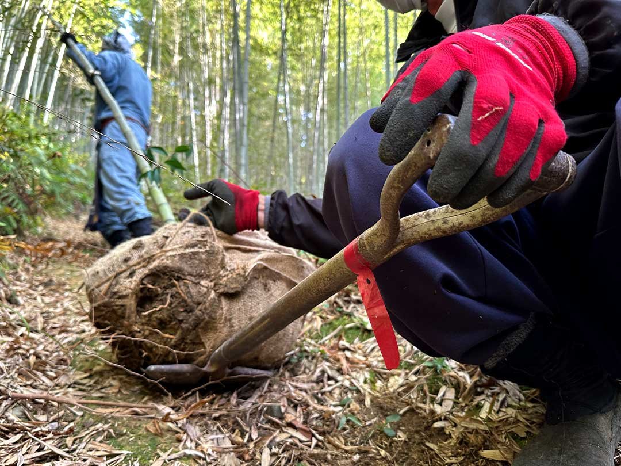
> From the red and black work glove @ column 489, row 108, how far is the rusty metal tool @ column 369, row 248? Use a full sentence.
Measured point to point, the red and black work glove @ column 489, row 108 and the rusty metal tool @ column 369, row 248 are 7.5 inches apart.
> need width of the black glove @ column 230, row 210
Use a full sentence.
To fit around the black glove @ column 230, row 210, the fingers should spread 3.9 inches.
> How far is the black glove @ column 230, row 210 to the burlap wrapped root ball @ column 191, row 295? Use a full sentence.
A straight line from the black glove @ column 230, row 210 to the burlap wrapped root ball @ column 191, row 295 would be 7.6 inches long.
